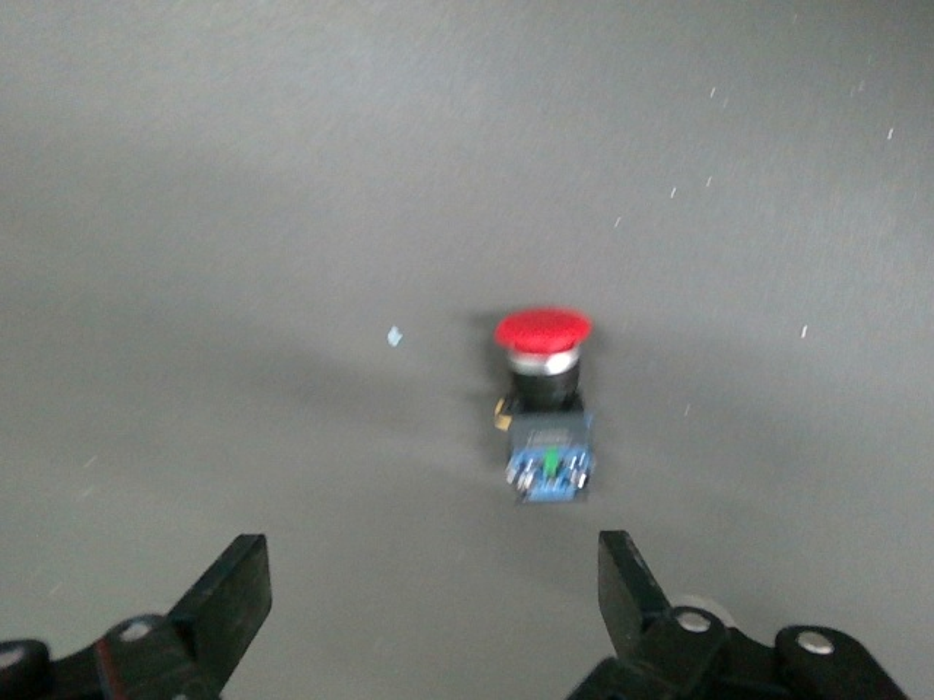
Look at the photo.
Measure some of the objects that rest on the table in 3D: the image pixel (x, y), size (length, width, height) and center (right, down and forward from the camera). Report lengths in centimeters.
1. red emergency stop button: [543, 331]; [3.7, 1.3, 3.4]; [3.2, -0.9, 23.5] cm

